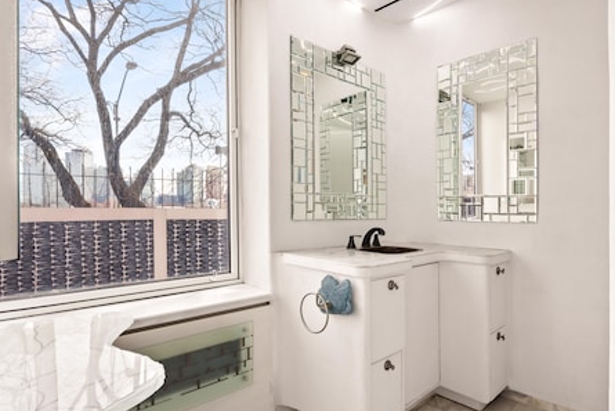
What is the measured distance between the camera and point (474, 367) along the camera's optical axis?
2038mm

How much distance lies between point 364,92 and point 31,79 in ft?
6.38

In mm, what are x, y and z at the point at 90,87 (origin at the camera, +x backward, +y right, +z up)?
(-1855, -1067, 585)

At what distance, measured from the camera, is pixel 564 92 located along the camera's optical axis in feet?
6.51

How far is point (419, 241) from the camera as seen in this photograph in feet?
9.03

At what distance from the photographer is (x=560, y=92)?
200 cm

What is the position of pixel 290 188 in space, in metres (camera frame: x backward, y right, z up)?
(-2.24, -0.09, 0.10)

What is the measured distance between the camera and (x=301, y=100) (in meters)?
2.29

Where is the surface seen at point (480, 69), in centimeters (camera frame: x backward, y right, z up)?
(-236, 125, 97)

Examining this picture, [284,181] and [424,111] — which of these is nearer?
[284,181]

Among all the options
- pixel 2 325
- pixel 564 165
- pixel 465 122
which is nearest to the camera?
pixel 2 325

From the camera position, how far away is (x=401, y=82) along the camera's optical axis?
2.83m

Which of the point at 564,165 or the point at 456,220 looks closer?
the point at 564,165

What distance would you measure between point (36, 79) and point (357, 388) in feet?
6.85

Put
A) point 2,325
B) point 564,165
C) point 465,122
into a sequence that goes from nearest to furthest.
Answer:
point 2,325, point 564,165, point 465,122

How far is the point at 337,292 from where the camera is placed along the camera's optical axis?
5.60 feet

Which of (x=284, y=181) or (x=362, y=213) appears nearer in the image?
(x=284, y=181)

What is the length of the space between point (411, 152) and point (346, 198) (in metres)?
0.75

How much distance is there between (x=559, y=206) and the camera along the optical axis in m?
2.00

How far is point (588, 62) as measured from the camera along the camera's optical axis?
1889 mm

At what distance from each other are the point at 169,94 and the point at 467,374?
2.49m

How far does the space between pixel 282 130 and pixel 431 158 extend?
49.2 inches

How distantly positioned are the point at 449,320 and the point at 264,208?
139cm
